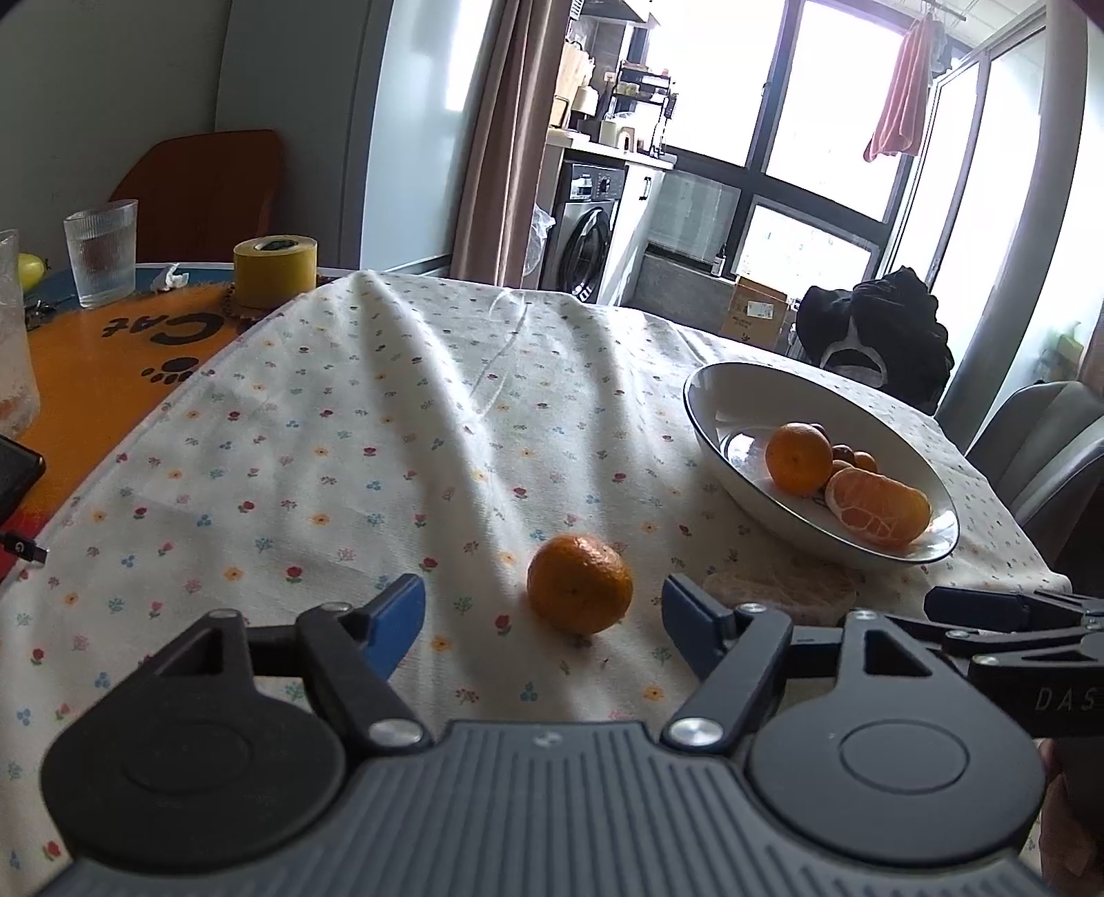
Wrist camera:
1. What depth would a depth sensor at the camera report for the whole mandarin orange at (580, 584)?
About 17.7 centimetres
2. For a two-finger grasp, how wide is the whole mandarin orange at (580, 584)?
About 4.0 centimetres
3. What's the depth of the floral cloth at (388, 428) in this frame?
About 27.7 centimetres
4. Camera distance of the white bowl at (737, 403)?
About 34.1 centimetres
